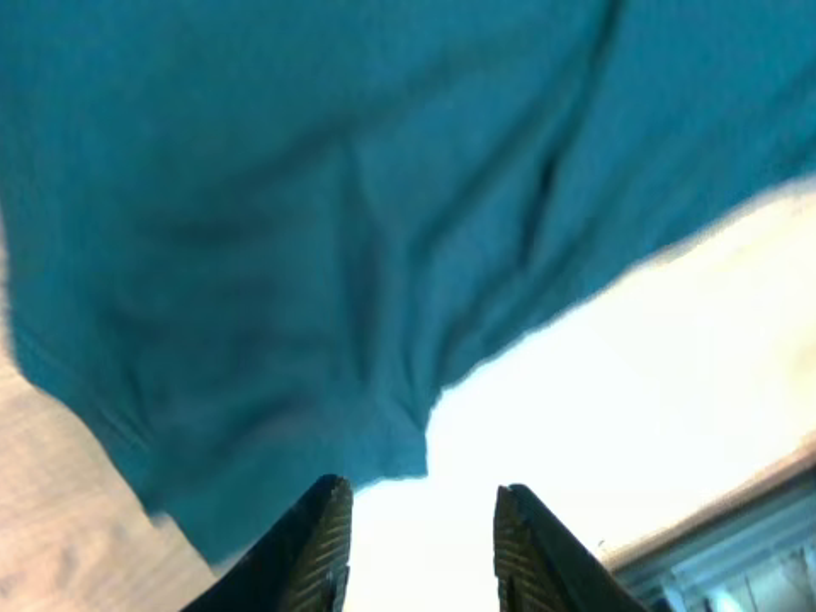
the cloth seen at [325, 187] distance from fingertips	0.21 m.
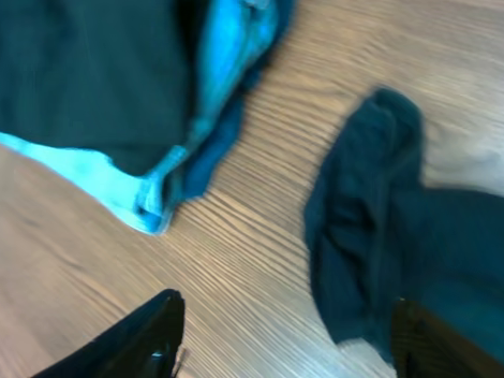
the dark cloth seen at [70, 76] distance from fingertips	0.25 m.
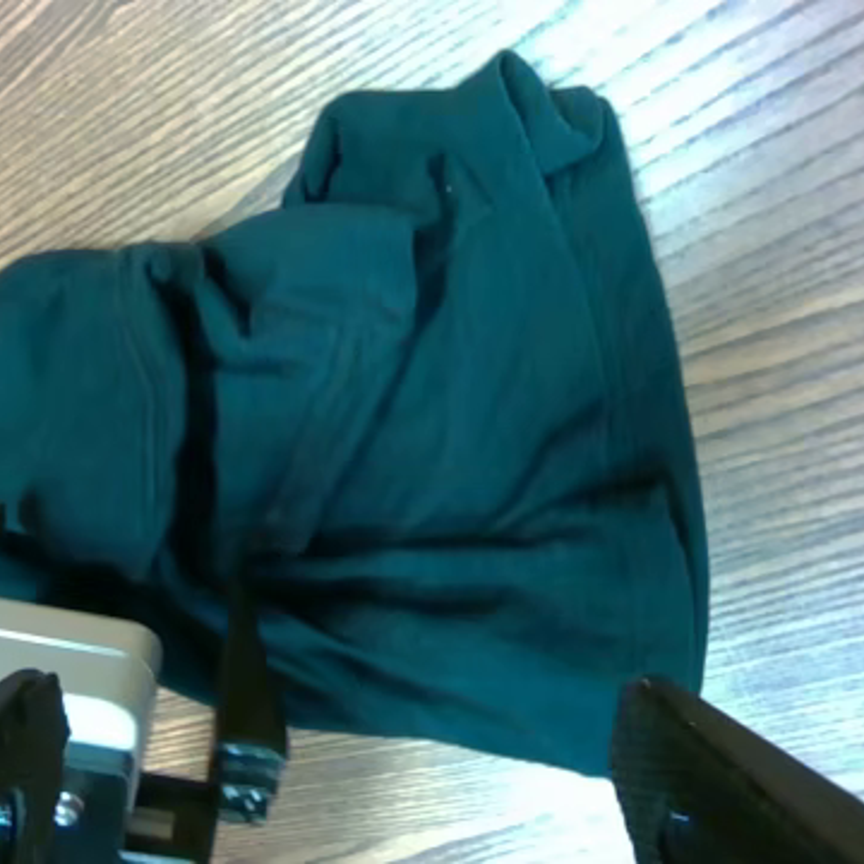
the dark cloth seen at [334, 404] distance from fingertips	0.20 m.
